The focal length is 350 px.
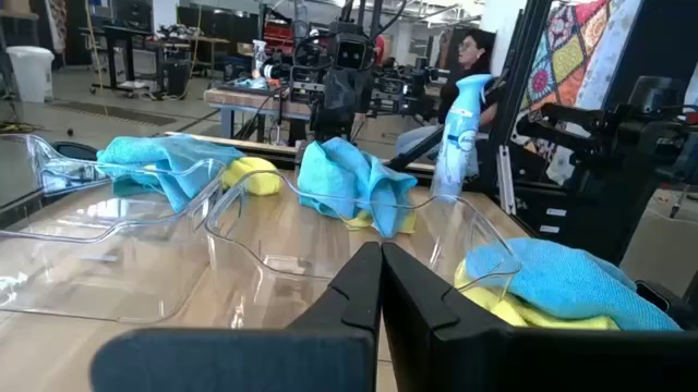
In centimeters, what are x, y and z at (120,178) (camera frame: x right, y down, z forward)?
(-35.0, -3.3, 53.1)

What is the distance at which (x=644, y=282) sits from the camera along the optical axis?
15.59 inches

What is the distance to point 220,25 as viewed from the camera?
3948 mm

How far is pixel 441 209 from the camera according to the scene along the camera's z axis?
0.673 meters

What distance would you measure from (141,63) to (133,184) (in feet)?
14.466

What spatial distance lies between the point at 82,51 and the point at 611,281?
17.198ft

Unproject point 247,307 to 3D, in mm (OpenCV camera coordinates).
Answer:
(-104, 108, 351)

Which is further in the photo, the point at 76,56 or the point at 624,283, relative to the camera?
the point at 76,56

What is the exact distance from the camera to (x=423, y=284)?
0.246ft

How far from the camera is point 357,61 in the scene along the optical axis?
1.820 feet

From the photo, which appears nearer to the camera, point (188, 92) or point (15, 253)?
point (15, 253)

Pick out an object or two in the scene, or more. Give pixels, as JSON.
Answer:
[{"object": "bench", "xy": [495, 219]}]

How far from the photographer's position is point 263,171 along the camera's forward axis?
602 millimetres

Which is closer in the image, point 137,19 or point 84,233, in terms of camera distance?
point 84,233

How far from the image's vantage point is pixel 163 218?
0.491 m

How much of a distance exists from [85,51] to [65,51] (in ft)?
0.685

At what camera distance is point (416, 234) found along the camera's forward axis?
55.8 centimetres

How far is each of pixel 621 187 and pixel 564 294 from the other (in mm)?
646
